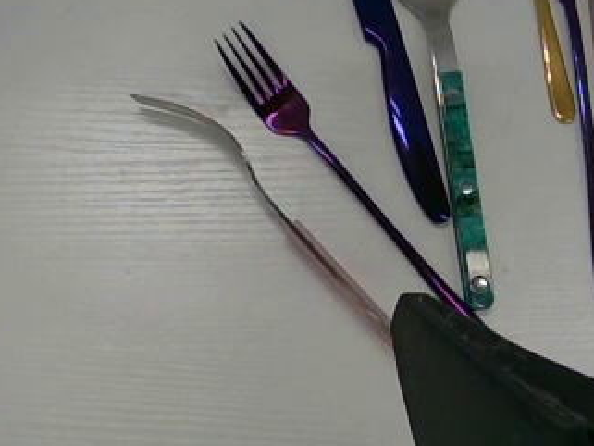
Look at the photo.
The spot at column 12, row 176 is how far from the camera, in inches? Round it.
roughly 14 in
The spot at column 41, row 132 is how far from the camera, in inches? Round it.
roughly 14 in
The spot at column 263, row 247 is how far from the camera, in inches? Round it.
roughly 14 in
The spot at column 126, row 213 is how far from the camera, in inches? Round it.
roughly 14 in
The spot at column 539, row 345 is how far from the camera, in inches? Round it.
roughly 14 in
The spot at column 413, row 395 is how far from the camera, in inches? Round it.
roughly 6 in
